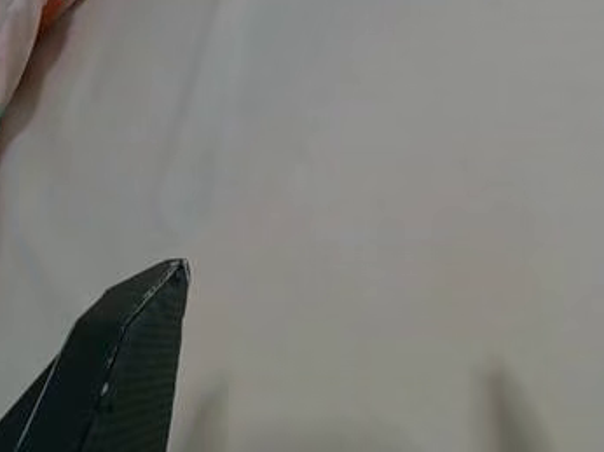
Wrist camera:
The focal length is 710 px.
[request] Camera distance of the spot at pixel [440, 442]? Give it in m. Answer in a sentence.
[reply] The camera is separated from the spot at pixel [440, 442] by 0.173 metres.
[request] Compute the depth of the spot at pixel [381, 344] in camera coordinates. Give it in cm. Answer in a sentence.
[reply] The estimated depth of the spot at pixel [381, 344] from the camera is 19.2 centimetres.
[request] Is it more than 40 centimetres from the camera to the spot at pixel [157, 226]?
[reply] no
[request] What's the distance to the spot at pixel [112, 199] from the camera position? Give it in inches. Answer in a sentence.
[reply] Relative to the camera, the spot at pixel [112, 199] sits at a depth of 10.3 inches.
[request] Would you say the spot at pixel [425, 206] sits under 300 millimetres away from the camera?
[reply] yes
